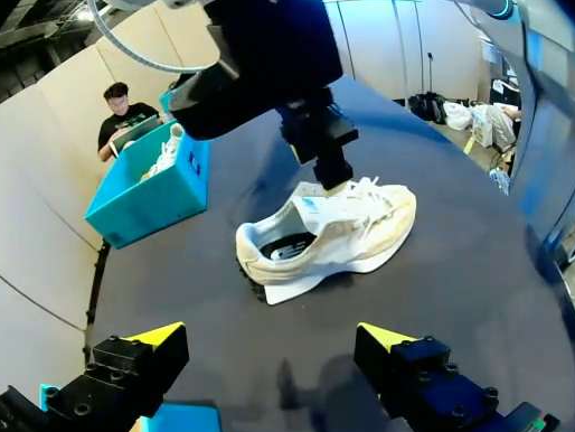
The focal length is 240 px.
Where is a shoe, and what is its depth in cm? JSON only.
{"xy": [321, 236], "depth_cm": 27.2}
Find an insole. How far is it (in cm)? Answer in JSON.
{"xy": [286, 247], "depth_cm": 34.5}
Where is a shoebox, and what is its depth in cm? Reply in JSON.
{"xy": [130, 208], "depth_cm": 47.1}
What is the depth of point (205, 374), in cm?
30.2
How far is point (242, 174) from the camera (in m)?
0.57
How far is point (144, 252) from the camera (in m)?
0.51
